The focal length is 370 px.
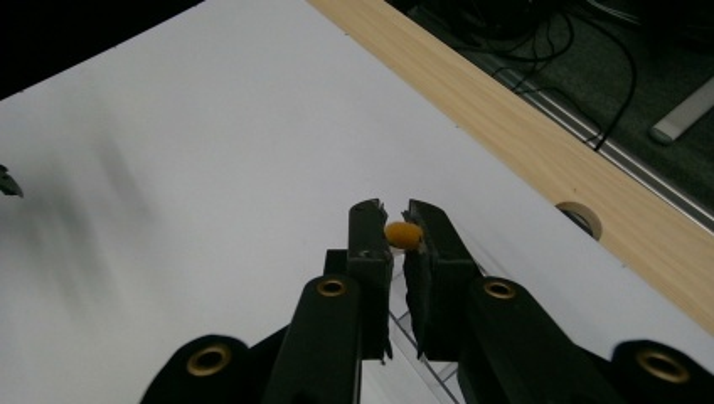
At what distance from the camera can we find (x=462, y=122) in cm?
42.1

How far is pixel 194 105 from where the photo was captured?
1.438 ft

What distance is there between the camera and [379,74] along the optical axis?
43.2 centimetres

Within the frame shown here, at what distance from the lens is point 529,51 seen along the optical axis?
1.355 meters

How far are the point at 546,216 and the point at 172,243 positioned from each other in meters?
0.357

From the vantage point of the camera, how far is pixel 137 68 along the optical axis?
479mm

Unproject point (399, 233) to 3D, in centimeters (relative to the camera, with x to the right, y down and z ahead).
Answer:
(1.1, 0.8, 9.3)

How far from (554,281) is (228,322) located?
28.2 cm

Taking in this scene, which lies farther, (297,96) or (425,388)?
(297,96)

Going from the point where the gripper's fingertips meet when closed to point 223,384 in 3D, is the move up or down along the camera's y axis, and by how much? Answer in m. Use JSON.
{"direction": "down", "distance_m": 0.018}

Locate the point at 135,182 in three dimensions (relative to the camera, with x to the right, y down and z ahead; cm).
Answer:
(-23.9, -2.2, 39.5)

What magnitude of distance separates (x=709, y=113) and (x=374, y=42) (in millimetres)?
1265

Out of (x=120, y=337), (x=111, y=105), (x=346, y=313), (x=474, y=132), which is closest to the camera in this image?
(x=346, y=313)

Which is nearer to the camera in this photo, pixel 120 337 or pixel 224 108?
pixel 120 337

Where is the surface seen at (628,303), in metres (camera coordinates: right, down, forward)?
(0.223, 0.082, 0.295)

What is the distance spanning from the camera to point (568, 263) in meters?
0.314

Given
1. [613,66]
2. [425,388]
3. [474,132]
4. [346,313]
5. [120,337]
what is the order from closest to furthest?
[346,313] < [425,388] < [120,337] < [474,132] < [613,66]

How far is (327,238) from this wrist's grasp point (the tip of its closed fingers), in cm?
23.4

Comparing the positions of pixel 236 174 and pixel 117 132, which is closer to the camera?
pixel 236 174

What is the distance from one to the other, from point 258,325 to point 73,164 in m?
0.300

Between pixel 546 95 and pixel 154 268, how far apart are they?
1320 mm

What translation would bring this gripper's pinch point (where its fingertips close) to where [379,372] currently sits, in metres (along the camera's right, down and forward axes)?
(0.010, 0.125, 0.174)

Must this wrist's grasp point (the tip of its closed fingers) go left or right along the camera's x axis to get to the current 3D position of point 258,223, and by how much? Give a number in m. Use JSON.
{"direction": "left", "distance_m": 0.104}

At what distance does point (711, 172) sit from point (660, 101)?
0.277m

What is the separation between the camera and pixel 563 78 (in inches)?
50.47

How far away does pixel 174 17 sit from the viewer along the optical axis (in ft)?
1.711

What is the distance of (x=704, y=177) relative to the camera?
1057 millimetres
